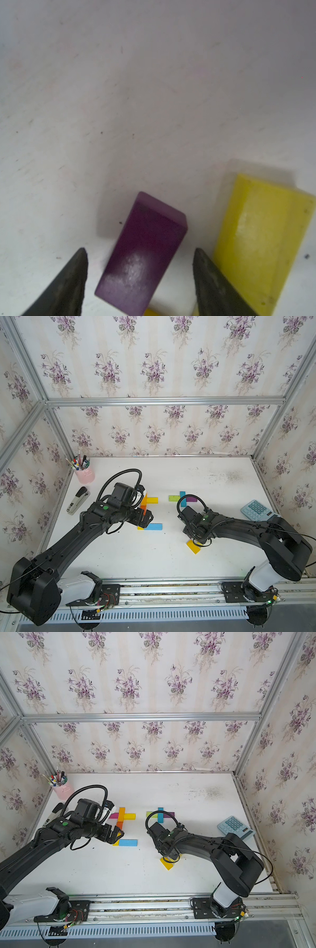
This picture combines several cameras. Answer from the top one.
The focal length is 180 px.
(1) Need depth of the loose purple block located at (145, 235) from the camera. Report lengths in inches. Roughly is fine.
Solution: 3
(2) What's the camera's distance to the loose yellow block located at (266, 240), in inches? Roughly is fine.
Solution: 3
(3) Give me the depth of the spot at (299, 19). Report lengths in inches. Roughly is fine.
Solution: 3
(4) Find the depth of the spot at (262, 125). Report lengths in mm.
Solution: 93
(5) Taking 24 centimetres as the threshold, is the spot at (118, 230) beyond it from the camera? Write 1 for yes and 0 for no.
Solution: 0
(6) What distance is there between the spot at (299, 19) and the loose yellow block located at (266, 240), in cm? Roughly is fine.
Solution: 9
